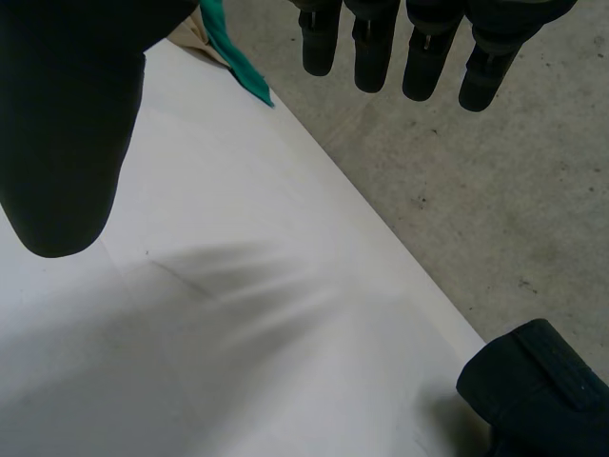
Seen from the camera, the surface at 264,315 lies at a depth of 251 millimetres.
Of the surface at 425,408 and the surface at 444,286, the one sitting further away is the surface at 444,286.
In this photo, of the surface at 296,53 and the surface at 594,135, the one closer to the camera is the surface at 594,135.
Of the surface at 344,215 and the surface at 120,363, the camera is closer to the surface at 120,363.
The actual distance between the surface at 120,363 and the surface at 444,286 is close to 575 millimetres.
